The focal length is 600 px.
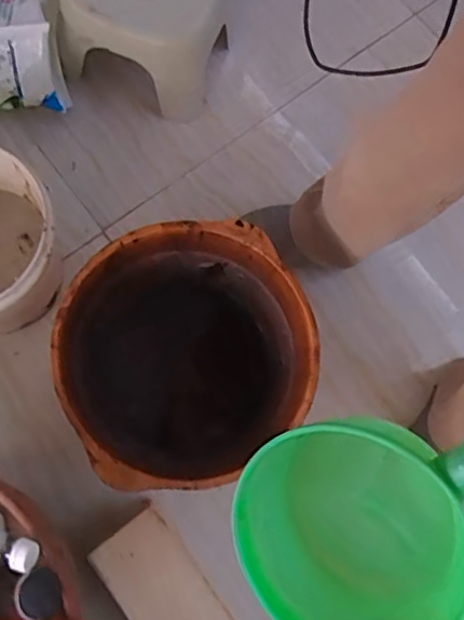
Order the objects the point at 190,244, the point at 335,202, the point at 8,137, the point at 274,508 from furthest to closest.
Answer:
the point at 8,137 → the point at 190,244 → the point at 335,202 → the point at 274,508

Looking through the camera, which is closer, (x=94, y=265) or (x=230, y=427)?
(x=94, y=265)

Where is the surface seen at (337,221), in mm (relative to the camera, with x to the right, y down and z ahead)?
(137, -117, 807)

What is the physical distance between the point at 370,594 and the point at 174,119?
36.30 inches

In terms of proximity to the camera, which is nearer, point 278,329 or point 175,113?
point 278,329

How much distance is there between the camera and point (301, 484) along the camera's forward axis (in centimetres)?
56.3

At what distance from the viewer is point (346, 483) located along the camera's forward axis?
22.43 inches

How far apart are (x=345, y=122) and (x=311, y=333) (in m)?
0.532

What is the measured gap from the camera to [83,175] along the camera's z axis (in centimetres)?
114.1

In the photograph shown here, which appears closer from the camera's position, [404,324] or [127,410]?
[127,410]

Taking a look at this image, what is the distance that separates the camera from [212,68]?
116.7 centimetres

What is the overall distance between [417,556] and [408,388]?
622 mm

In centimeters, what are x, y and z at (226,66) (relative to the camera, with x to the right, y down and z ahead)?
(-1.2, -48.2, 117.3)

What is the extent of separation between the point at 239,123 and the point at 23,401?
668mm

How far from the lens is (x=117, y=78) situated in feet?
3.606

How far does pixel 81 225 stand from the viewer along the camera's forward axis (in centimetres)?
110.8

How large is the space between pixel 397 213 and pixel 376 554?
417mm

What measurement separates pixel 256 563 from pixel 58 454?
0.553m

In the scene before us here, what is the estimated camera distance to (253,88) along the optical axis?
3.898ft

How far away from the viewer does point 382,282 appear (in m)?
1.146

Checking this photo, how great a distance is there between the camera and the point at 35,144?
3.712 feet

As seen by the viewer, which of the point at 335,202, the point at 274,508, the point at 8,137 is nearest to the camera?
the point at 274,508

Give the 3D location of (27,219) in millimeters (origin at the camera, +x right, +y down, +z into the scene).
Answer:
(-385, -170, 1095)
